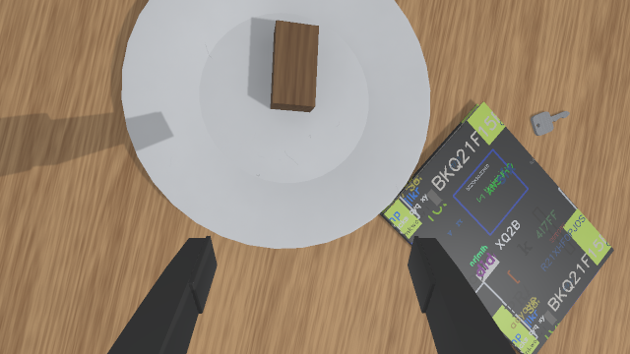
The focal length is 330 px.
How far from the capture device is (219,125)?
265 mm

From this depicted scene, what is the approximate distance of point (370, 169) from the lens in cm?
28.3

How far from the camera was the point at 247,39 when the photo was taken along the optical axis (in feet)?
0.882

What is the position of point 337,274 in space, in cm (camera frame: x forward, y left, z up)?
(28.8, -1.9, -8.5)

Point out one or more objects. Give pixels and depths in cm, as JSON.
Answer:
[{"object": "plate", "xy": [260, 148], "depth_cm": 27.1}, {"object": "book", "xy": [502, 227], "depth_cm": 30.9}, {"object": "block", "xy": [294, 66], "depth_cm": 25.2}, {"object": "key", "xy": [545, 122], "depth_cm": 32.6}]

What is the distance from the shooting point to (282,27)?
0.821ft

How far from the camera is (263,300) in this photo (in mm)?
276

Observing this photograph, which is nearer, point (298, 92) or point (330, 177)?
point (298, 92)

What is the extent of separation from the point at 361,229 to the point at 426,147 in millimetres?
96

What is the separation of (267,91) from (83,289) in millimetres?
207

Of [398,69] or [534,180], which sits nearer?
[398,69]

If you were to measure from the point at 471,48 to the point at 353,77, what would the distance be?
0.122 m

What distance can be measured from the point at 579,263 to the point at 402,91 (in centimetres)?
24.7

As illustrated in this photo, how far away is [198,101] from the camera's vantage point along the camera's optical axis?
0.261 metres

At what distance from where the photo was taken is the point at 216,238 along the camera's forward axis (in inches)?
10.56

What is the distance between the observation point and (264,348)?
0.276 m

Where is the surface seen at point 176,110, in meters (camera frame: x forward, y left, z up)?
(0.253, 0.106, 0.051)

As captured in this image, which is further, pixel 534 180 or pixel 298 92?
pixel 534 180
